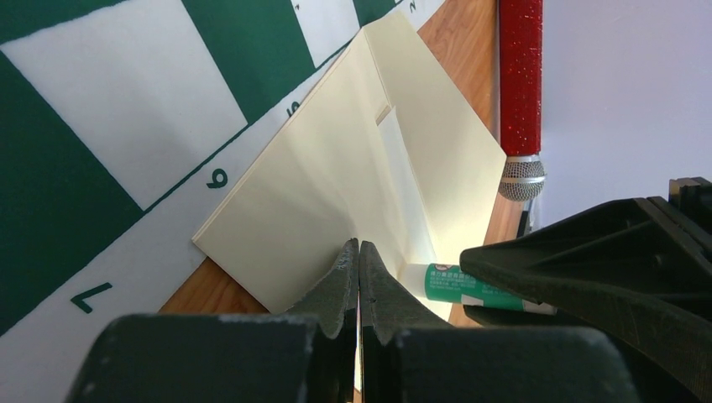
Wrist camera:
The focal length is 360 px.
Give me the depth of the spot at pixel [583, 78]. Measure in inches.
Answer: 24.9
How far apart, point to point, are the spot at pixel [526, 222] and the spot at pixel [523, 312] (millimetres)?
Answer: 476
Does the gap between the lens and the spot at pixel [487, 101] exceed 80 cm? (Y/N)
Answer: N
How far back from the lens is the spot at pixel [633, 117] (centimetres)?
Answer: 64.2
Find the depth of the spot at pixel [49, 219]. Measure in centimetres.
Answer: 6.6
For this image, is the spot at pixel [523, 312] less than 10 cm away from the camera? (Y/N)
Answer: N
